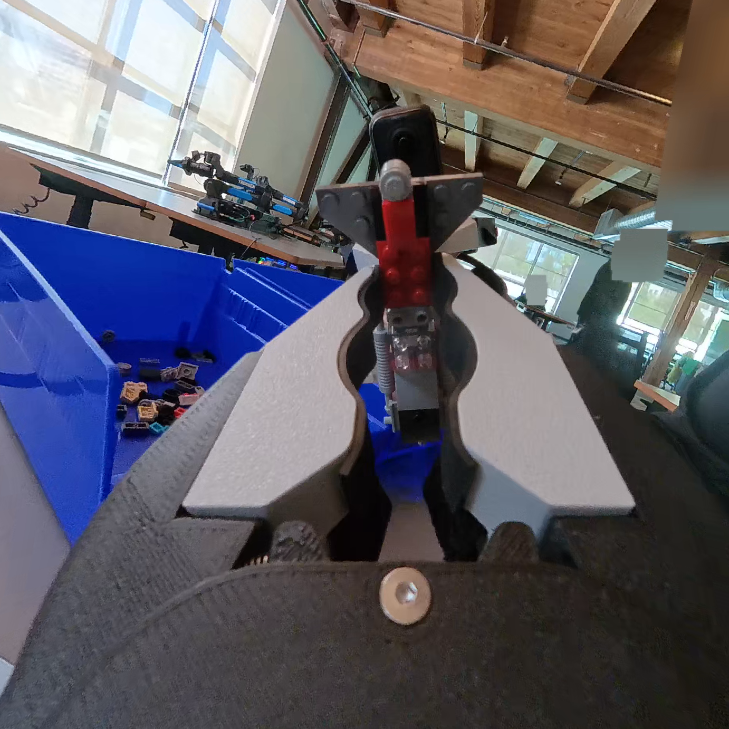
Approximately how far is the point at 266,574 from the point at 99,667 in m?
0.018

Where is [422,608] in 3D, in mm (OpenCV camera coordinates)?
(7, 28, 54)

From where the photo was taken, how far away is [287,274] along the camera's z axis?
22.25 inches

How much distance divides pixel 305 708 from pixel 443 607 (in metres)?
0.017

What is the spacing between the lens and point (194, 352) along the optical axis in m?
0.491

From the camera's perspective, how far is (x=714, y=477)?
1.115 feet

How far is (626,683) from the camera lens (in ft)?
0.152

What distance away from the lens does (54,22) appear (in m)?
2.309

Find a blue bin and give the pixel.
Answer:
[62,296]

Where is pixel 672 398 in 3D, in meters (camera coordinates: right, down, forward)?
(1.326, 0.126, 1.732)

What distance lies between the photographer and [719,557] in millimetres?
57

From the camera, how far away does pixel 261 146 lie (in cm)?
443.1

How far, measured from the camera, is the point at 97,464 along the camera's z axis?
200 millimetres

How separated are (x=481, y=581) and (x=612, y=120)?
558.0 centimetres
